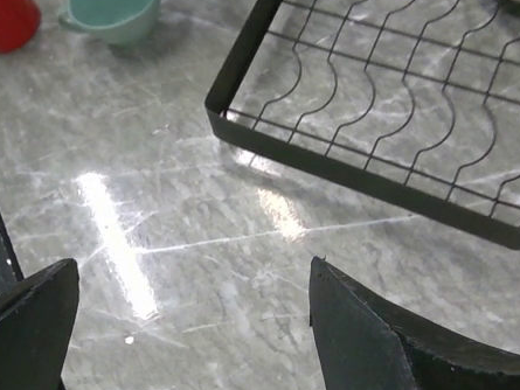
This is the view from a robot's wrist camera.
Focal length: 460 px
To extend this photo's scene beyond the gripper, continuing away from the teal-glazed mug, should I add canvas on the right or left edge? Right
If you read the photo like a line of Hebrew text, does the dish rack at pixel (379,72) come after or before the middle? Before
